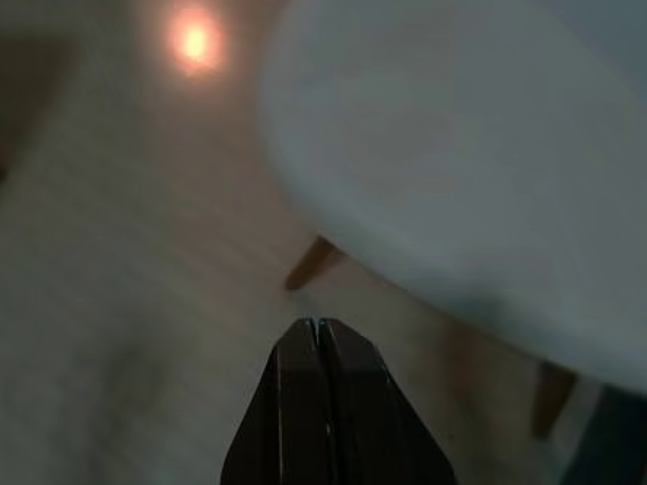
distant one of the point at (155, 409), the point at (345, 465) ... point at (155, 409)
distant one of the point at (346, 364), the point at (368, 238) ... point at (368, 238)
distant one of the point at (129, 116), the point at (120, 431) ... point at (129, 116)
